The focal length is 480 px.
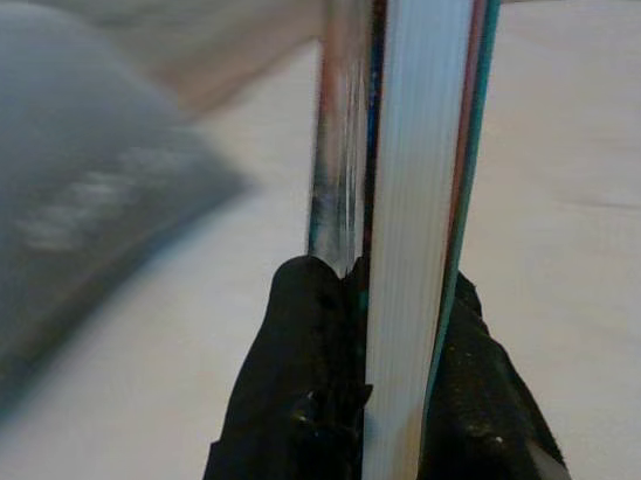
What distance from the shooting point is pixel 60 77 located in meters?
0.307

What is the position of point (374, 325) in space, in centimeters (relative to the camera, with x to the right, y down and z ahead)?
(0.7, 1.1, 6.2)

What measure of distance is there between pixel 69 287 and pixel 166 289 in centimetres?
7.3

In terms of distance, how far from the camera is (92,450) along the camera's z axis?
0.261 meters

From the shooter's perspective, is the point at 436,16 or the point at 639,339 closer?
the point at 436,16

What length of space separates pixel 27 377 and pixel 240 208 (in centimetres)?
19.9

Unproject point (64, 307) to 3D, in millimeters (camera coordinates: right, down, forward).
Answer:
(-154, 41, 290)

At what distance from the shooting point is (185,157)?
360 mm

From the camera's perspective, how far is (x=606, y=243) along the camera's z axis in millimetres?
351

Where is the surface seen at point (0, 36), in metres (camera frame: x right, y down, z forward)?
(-0.197, -0.126, 0.297)

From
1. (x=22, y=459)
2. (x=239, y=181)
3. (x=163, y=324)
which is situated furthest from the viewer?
(x=239, y=181)

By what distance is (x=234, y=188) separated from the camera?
0.409m

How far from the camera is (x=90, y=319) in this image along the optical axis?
1.076ft

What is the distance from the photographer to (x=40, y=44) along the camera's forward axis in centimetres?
31.1

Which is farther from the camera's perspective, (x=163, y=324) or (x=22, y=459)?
(x=163, y=324)

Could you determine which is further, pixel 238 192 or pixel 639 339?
pixel 238 192

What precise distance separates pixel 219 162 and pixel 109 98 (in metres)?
0.095

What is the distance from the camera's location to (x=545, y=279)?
0.329 m

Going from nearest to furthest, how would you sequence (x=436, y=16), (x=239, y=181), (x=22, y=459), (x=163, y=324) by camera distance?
1. (x=436, y=16)
2. (x=22, y=459)
3. (x=163, y=324)
4. (x=239, y=181)

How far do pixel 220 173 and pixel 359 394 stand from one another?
0.347 meters

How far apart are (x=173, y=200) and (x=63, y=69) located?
0.358 feet

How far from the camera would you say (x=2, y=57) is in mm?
290
